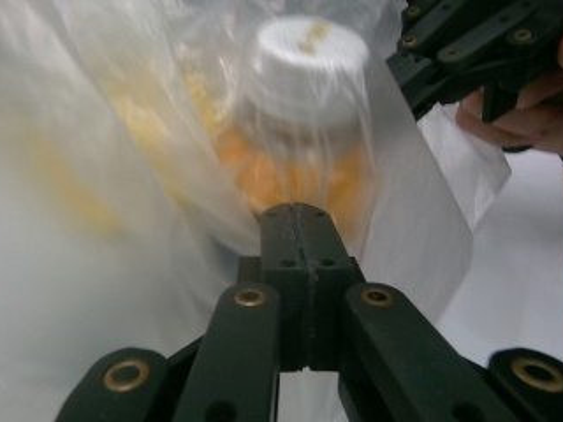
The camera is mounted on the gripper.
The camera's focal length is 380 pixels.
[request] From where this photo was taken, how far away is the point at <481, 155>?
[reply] Roughly 364 mm from the viewpoint.
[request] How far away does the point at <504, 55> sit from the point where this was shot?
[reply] Roughly 145 mm.
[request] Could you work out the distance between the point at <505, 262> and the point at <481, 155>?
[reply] Approximately 123 mm.
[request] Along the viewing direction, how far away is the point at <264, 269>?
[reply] The point at <264, 269> sits about 77 mm away.
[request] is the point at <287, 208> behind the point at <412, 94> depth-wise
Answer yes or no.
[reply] No.
